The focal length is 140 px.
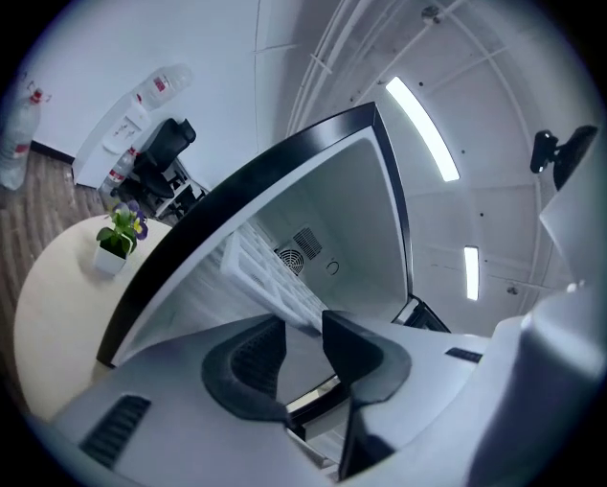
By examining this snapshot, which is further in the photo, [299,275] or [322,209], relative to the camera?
[299,275]

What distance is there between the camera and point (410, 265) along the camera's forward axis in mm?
233

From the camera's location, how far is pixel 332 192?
0.241m

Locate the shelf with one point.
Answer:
(269, 277)

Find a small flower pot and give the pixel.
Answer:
(116,239)

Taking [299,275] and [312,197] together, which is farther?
[299,275]

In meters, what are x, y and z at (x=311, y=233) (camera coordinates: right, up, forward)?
(0.021, 0.026, 0.363)

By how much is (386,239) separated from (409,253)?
0.056 m

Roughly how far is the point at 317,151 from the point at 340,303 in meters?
0.392

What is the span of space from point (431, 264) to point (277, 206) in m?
4.505

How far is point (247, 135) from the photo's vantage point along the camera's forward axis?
226.3 centimetres

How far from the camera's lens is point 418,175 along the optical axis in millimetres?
2100

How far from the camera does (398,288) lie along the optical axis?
0.910 feet

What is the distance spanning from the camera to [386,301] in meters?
0.324

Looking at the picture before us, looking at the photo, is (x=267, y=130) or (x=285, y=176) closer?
(x=285, y=176)

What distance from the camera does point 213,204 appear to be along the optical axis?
0.082 metres

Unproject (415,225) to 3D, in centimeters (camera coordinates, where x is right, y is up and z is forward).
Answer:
(266.3, 42.3, 294.2)

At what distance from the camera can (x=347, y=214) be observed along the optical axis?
0.259 meters

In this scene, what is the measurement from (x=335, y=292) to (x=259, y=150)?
369.7cm
